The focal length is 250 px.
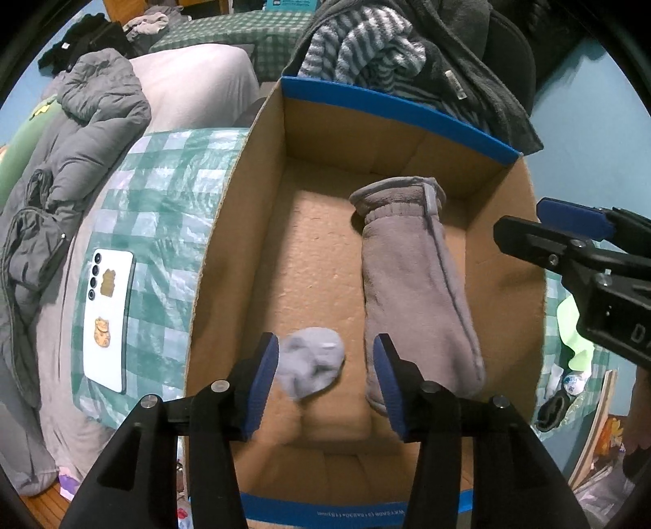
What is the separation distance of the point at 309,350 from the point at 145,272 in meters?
0.19

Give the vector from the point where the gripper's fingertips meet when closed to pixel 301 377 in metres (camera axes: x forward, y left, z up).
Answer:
(0.044, 0.017, -0.042)

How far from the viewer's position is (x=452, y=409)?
0.06 meters

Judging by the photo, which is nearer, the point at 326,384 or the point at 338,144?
the point at 326,384

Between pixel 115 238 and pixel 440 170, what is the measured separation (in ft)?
1.22

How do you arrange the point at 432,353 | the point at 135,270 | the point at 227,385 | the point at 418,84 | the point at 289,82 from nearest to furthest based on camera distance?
1. the point at 227,385
2. the point at 289,82
3. the point at 432,353
4. the point at 135,270
5. the point at 418,84

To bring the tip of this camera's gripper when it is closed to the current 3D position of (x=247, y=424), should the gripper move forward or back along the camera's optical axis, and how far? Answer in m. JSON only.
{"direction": "back", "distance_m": 0.064}

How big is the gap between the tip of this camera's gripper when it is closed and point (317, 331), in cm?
5.0

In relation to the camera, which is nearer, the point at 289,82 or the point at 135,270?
the point at 289,82

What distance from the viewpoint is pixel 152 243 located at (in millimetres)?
224

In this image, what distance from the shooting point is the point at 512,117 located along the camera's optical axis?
0.29 m

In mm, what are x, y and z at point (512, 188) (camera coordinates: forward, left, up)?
(174, -175, 80)

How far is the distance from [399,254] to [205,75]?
0.91 meters

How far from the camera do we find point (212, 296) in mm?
134

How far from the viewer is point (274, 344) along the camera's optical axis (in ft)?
0.36

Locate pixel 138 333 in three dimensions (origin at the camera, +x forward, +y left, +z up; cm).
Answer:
(20.4, 19.4, -6.2)

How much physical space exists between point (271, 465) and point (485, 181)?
337 millimetres

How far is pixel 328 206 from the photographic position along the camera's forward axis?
0.25 metres

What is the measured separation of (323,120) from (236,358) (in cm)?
21.9

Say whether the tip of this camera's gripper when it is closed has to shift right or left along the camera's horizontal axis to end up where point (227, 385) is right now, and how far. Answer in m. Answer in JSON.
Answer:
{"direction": "left", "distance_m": 0.033}

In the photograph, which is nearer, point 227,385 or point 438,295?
point 227,385

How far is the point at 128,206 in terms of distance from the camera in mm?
226

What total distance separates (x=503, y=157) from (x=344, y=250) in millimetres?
184

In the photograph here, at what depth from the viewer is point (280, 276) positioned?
230 mm

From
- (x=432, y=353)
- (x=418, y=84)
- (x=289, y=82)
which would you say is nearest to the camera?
(x=289, y=82)

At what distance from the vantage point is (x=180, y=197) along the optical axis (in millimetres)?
236

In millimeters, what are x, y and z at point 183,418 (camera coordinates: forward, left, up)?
(64, 47, -49)
